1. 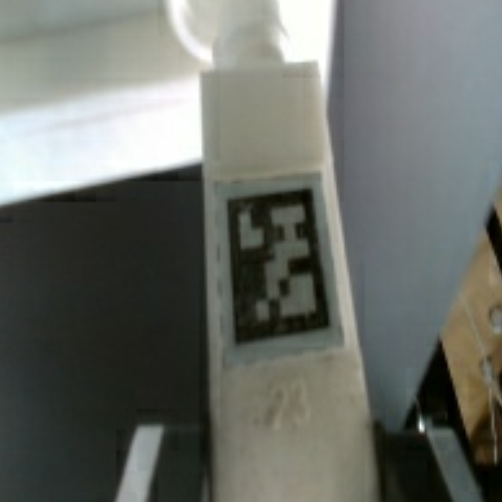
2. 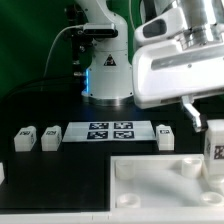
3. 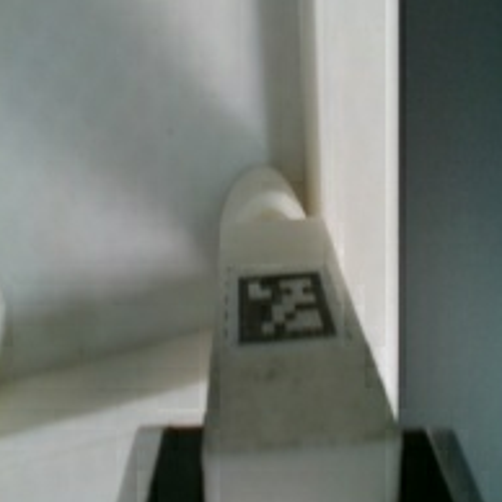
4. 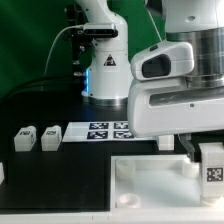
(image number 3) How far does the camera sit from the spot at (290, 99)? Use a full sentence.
In camera coordinates, the spot at (290, 99) has a depth of 15.5 cm.

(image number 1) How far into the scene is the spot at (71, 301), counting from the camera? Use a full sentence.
From where the picture was taken, the spot at (71, 301) is about 26.8 cm away.

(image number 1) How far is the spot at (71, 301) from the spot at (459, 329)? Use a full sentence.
The 3D distance between the spot at (71, 301) and the spot at (459, 329) comes to 206.9 cm.

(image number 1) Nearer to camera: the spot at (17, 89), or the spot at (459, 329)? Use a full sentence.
Comparing the spot at (17, 89) with the spot at (459, 329), the nearer to the camera is the spot at (17, 89).

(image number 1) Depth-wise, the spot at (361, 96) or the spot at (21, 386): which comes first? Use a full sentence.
Weighing the spot at (361, 96) against the spot at (21, 386) for camera distance, the nearer is the spot at (361, 96).

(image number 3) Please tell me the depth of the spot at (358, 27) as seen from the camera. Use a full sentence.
From the lens, the spot at (358, 27) is about 12.7 cm away.

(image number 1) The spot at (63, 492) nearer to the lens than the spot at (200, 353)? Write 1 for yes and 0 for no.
0

